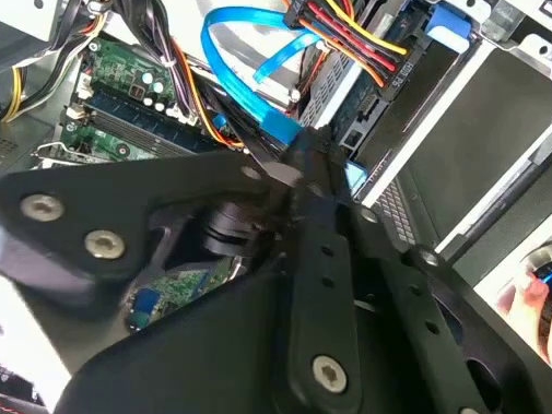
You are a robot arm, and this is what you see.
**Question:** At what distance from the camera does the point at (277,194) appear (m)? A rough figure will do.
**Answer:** 0.11 meters

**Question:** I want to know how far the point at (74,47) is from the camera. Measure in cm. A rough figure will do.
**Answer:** 31 centimeters

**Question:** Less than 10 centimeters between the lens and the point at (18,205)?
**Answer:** yes

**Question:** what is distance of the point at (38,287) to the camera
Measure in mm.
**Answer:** 67 millimeters

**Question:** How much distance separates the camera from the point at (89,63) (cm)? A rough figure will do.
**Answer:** 31 centimeters

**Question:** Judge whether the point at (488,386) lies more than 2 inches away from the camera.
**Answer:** yes

